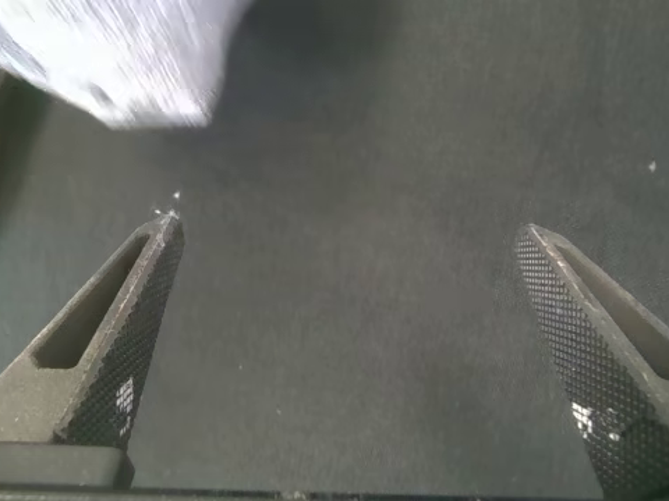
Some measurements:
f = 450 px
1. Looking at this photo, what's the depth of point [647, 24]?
From where the picture was taken, point [647, 24] is about 9.5 inches away.
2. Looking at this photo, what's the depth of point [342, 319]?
From where the picture was taken, point [342, 319] is about 10.1 inches away.
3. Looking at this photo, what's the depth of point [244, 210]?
From where the picture was taken, point [244, 210] is about 10.5 inches away.
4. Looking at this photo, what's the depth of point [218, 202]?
From where the picture was taken, point [218, 202] is about 10.6 inches away.
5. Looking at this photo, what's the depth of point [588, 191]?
From where the picture was taken, point [588, 191] is about 9.4 inches away.
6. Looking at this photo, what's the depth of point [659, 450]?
From where the picture was taken, point [659, 450] is about 2.9 inches away.
